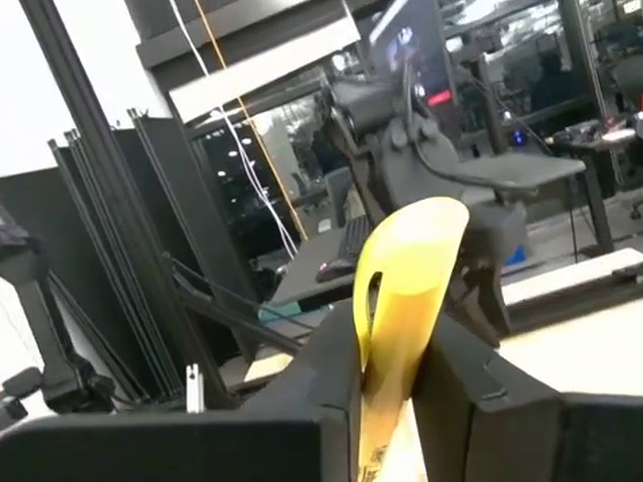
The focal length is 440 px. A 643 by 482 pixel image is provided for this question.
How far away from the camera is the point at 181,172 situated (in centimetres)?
320.5

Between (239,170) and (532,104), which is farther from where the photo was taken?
(239,170)

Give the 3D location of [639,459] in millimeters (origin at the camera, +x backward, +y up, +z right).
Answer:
(-34, -18, 26)

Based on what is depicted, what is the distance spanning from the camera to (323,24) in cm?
353.4

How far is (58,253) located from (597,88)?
4.057 metres

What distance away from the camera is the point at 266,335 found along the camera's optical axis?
27.82 inches

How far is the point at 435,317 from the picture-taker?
3.18 inches

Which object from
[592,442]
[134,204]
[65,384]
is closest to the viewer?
[592,442]

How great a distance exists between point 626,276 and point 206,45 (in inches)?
144.08

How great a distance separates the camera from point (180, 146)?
3330 millimetres

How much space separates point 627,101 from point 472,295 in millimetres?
3326

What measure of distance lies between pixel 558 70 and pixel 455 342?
3.979 metres

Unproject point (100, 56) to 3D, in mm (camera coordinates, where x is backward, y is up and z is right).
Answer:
(-3401, 1425, -1699)

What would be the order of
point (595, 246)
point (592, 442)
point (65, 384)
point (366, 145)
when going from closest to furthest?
point (592, 442)
point (366, 145)
point (65, 384)
point (595, 246)

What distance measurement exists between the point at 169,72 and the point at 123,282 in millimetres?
1838

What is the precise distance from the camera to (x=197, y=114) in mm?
3765

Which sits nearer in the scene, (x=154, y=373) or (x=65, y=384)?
(x=65, y=384)

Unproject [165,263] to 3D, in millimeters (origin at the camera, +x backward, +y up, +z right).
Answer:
(-697, -36, -245)

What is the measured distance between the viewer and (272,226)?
391.8 cm

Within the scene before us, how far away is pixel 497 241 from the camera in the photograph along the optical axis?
36.8 centimetres

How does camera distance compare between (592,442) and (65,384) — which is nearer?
(592,442)

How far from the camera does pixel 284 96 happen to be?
3.720 metres

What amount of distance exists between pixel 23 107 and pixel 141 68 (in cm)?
94.2
